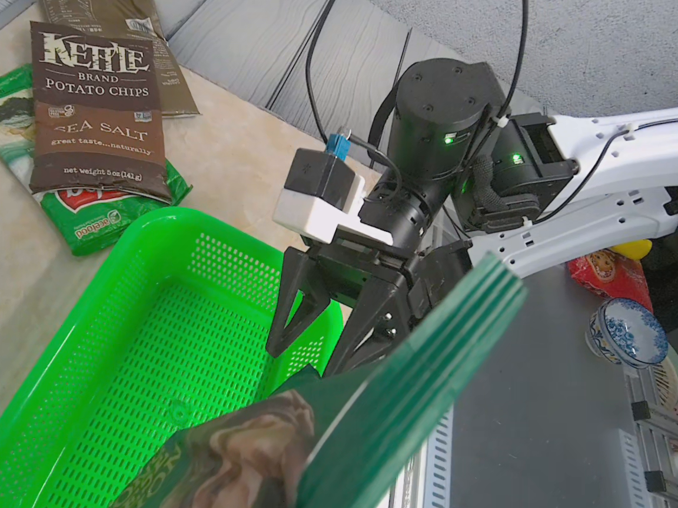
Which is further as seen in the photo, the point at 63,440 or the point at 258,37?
the point at 258,37

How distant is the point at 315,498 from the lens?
0.070m

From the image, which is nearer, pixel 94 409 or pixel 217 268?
pixel 94 409

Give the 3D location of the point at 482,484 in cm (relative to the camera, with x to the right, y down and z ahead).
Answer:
(19.0, 29.5, 56.8)

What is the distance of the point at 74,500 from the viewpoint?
1.115 feet

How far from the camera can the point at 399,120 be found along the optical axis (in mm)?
268

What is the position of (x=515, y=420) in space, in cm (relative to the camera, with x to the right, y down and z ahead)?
(26.2, 23.9, 64.5)

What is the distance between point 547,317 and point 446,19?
514 millimetres

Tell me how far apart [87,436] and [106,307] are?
0.127 meters

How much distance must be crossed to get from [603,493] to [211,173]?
29.58 inches

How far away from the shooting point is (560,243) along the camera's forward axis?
1.619 ft

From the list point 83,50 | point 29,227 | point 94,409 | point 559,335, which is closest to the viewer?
point 94,409

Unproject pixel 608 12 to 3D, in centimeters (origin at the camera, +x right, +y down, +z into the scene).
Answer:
(35.8, -30.8, 61.1)

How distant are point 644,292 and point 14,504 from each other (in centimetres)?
109.5

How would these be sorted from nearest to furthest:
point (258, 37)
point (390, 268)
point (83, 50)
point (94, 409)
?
1. point (390, 268)
2. point (94, 409)
3. point (83, 50)
4. point (258, 37)

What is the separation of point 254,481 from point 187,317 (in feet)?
1.405

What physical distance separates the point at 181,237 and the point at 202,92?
12.75 inches

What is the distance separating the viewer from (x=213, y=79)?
723mm

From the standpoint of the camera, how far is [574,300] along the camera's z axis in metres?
0.850

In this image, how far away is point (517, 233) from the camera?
1.646ft

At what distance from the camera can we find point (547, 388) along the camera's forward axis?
0.707 metres

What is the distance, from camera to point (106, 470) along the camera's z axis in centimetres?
36.2

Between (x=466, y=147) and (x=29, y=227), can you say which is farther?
(x=29, y=227)
